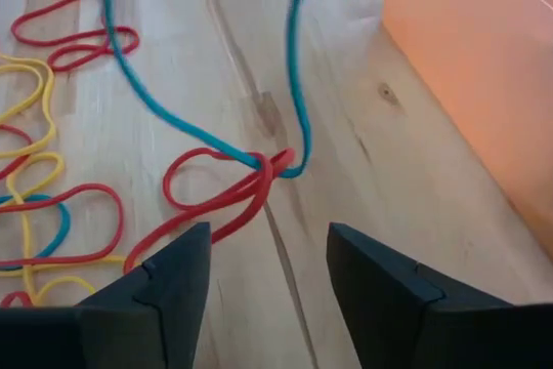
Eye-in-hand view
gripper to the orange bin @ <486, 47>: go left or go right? Right, no doubt.
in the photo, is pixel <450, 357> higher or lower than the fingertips In the photo, pixel <450, 357> appears lower than the fingertips.
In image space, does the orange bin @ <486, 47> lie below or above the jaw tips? The orange bin @ <486, 47> appears above the jaw tips in the photo.
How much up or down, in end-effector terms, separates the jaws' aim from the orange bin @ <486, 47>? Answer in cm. Shift 6.0 cm up to line up.
